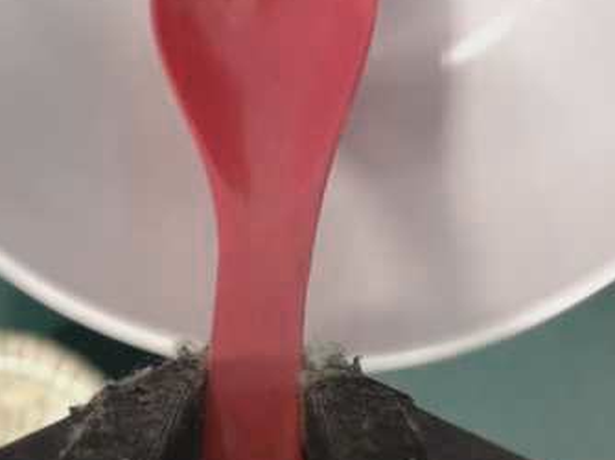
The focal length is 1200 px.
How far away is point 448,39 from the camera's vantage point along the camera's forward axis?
0.21 metres

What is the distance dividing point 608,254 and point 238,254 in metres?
0.05

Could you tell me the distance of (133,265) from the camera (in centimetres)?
19.3

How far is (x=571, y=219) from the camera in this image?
0.18 meters

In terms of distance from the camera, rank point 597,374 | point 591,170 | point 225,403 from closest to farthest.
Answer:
point 225,403
point 591,170
point 597,374

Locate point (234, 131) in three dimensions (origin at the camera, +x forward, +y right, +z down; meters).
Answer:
(0.169, -0.010, -0.014)

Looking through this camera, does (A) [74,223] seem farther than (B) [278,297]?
Yes

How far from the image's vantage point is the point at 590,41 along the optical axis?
0.633 ft

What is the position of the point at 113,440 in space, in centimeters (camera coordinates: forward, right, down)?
(11.4, -1.9, 2.0)

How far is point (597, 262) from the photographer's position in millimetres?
172

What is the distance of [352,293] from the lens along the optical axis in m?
0.19

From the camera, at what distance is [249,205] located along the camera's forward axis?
0.16 metres

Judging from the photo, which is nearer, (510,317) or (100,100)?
(510,317)

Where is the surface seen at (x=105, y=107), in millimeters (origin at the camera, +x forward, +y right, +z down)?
(208, -35, -21)

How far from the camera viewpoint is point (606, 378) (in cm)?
24.0

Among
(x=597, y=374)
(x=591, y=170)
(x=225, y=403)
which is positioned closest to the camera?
(x=225, y=403)

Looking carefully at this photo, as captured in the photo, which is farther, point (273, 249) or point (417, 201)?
point (417, 201)

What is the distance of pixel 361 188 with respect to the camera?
0.666ft

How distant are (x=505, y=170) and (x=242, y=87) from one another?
0.05 metres

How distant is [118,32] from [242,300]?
76 mm

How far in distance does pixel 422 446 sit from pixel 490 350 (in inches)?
5.32

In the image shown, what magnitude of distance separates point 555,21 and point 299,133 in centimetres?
5.6
